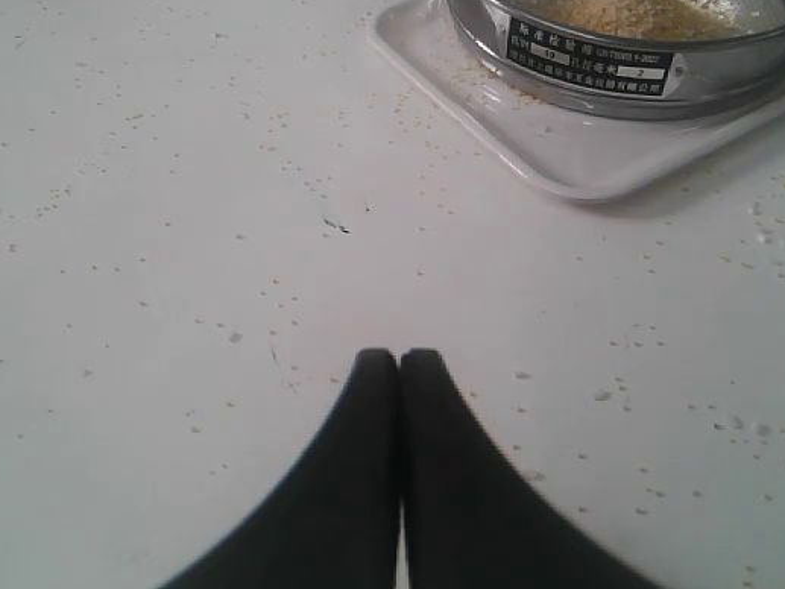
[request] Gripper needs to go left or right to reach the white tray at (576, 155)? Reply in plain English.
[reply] right
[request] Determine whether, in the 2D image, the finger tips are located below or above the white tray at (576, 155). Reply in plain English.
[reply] In the 2D image, the finger tips are below the white tray at (576, 155).
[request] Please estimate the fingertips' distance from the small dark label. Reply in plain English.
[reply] Distance is 0.256m.
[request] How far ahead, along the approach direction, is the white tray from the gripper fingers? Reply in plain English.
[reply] 0.230m more.
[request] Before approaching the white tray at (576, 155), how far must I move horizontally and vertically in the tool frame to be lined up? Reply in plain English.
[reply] Go 0.086m right and 0.028m down.
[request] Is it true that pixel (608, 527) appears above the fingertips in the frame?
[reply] No.
